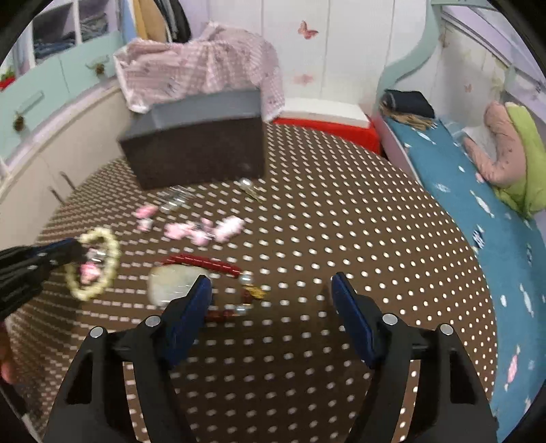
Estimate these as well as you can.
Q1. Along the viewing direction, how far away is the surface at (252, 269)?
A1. The surface at (252, 269) sits about 0.145 meters away.

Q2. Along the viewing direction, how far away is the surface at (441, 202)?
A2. The surface at (441, 202) sits about 0.570 meters away.

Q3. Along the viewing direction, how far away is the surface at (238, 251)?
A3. The surface at (238, 251) sits about 0.155 meters away.

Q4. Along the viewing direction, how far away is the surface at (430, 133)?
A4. The surface at (430, 133) sits about 0.904 meters away.

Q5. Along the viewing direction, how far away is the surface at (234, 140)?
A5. The surface at (234, 140) sits about 0.167 meters away.

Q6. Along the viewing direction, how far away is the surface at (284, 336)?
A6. The surface at (284, 336) sits about 0.116 meters away.

